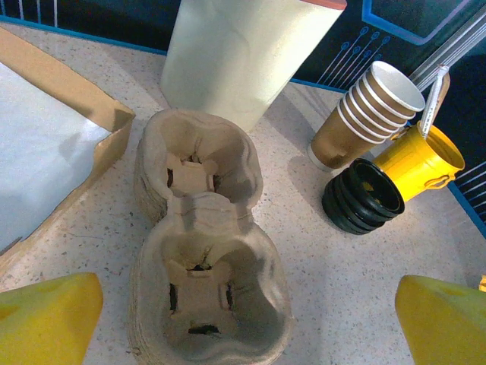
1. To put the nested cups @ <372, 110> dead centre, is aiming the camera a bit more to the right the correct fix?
yes
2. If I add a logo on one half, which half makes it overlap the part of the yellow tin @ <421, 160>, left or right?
right
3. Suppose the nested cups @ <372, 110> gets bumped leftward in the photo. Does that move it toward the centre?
yes
